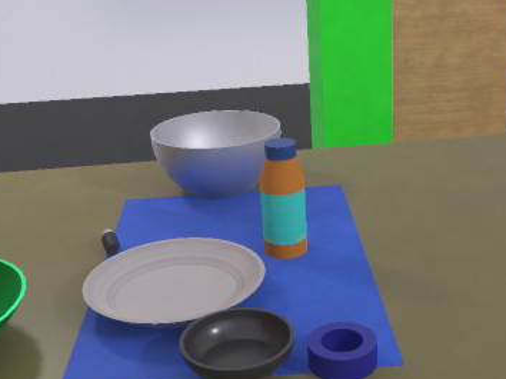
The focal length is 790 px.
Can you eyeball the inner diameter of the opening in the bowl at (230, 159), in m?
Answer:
0.149
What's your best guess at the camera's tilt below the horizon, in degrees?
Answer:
21
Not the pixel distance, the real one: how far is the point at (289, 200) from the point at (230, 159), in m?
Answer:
0.145
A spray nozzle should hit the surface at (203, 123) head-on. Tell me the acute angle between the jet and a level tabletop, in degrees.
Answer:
8
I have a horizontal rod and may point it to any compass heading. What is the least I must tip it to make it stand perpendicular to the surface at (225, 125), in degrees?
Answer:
10
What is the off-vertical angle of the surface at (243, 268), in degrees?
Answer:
53
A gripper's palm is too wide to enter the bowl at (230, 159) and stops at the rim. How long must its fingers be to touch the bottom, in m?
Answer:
0.068
